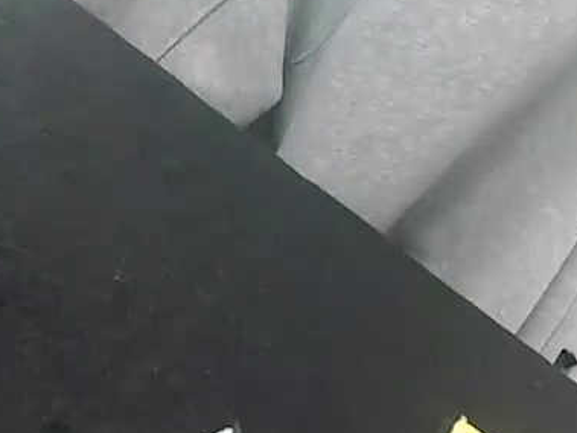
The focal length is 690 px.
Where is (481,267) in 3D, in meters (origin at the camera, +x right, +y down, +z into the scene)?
(0.176, 0.046, 0.628)

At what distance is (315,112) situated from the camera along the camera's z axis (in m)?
0.592

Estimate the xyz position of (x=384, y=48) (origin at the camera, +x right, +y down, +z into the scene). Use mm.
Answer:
(77, -134, 561)

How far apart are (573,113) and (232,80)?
280mm

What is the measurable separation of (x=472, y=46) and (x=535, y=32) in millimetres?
46

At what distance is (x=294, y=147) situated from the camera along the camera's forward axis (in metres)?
0.611

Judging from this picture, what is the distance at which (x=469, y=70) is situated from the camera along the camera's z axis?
21.79 inches

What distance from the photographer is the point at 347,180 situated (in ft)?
1.988

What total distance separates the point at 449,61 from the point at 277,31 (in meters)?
0.139

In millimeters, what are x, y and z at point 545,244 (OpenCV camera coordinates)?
(223, 25, 600)

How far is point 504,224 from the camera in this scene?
615mm

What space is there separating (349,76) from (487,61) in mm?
109

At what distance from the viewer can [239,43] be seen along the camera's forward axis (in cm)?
56.9

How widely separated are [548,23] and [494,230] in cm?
18.3

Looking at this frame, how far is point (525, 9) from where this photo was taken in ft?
1.724

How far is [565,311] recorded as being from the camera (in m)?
0.626

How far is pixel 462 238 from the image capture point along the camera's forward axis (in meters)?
0.636
